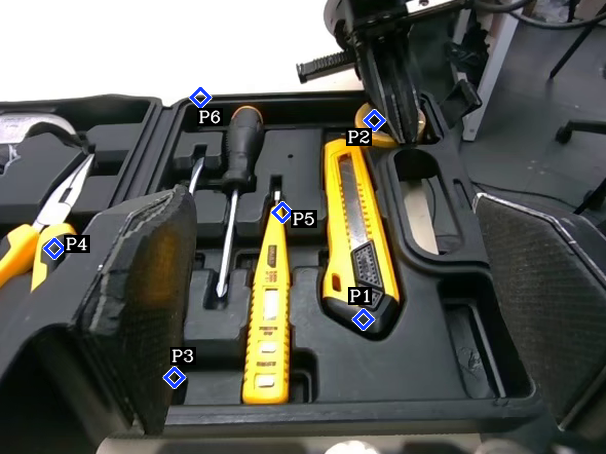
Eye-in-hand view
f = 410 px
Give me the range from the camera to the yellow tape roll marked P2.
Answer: 27.8cm, roughly.
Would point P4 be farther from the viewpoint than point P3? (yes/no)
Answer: Yes
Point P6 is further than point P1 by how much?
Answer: Roughly 11.4cm farther from the camera.
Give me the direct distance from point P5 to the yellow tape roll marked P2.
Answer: Somewhere around 9.8cm.
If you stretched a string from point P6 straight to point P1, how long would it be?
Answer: Roughly 20.8cm.
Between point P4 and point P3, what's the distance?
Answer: Estimated: 16.7cm.
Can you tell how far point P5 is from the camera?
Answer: That's 23.8cm.
